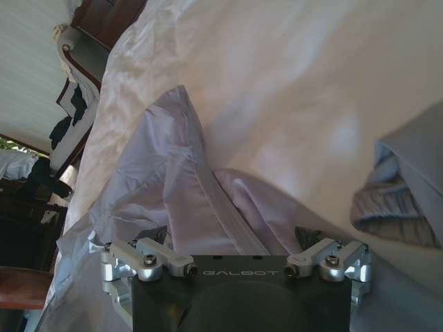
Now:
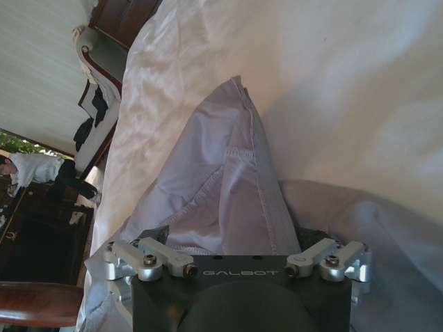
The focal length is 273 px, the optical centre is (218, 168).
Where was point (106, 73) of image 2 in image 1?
[87, 73]
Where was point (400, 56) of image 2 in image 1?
[292, 81]
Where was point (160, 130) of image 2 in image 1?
[130, 129]
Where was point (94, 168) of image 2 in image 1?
[70, 167]
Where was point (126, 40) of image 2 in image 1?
[109, 41]
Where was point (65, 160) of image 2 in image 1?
[40, 158]
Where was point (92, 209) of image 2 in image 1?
[65, 207]
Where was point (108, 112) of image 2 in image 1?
[86, 111]
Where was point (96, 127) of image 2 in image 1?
[74, 125]
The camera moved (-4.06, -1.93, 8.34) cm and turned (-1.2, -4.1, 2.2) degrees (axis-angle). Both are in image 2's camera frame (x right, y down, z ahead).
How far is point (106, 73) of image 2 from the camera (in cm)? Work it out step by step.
Same point in image 1: (87, 73)
Lens distortion: small
Without the rotation = (87, 73) rotated by (1.2, 4.1, -2.2) degrees = (106, 74)
Parallax in y = 74 - 73 = 1 px, too small to triangulate
Depth by eye ≈ 259.3 cm
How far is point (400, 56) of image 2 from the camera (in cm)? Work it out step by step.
Same point in image 1: (292, 81)
Lens distortion: small
Without the rotation = (292, 81) rotated by (1.2, 4.1, -2.2) degrees = (310, 69)
Parallax in x = 310 - 400 = -90 px
Pixels from centre = 310 - 218 = 92 px
Depth = (focal length * move right - pixels from centre * move ahead) / parallax = (273 * (-4.06) - 92 * 8.34) / (-90) = (-1108.38 - 767.28) / (-90) = -1875.66 / (-90) = 20.8 cm
